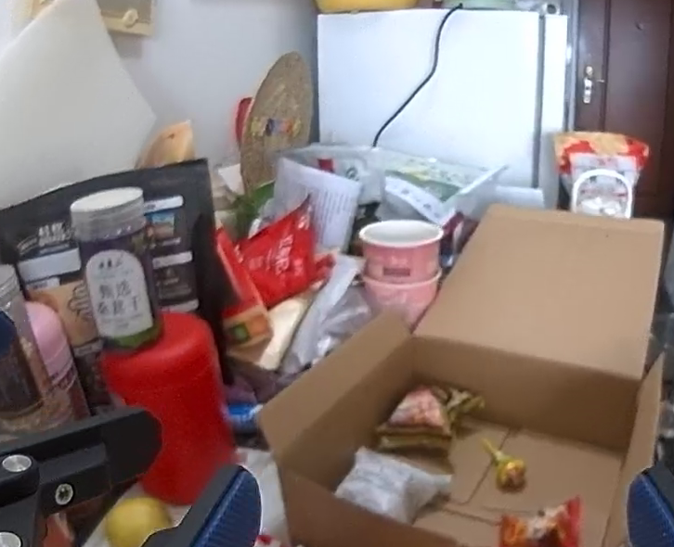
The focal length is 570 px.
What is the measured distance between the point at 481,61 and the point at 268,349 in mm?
735

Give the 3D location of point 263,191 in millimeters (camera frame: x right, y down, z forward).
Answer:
(-107, -117, 811)

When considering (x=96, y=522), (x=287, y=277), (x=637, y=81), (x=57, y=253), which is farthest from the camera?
(x=637, y=81)

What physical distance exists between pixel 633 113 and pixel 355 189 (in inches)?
135.83

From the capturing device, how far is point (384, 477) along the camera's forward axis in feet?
1.398

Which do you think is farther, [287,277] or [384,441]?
[287,277]

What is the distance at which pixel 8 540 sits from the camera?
0.260ft

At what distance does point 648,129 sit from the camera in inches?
132.55

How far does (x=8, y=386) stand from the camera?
0.382 meters

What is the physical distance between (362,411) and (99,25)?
1.804 ft

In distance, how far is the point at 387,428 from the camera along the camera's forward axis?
1.679ft

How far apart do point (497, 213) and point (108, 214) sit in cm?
48.0

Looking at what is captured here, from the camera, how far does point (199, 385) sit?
0.448 m

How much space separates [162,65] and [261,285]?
1.278 ft

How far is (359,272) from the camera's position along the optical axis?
60.3 cm

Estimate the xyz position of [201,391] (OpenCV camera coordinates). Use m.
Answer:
(-0.112, 0.094, 0.453)

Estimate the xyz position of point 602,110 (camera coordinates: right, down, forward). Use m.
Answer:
(1.747, -1.142, 3.471)

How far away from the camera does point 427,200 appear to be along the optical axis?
0.816m

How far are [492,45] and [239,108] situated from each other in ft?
1.610

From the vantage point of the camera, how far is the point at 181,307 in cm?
55.1

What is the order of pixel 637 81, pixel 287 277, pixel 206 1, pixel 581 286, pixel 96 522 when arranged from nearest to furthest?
1. pixel 96 522
2. pixel 581 286
3. pixel 287 277
4. pixel 206 1
5. pixel 637 81

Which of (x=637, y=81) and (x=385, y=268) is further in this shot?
(x=637, y=81)

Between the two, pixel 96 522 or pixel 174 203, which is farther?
pixel 174 203
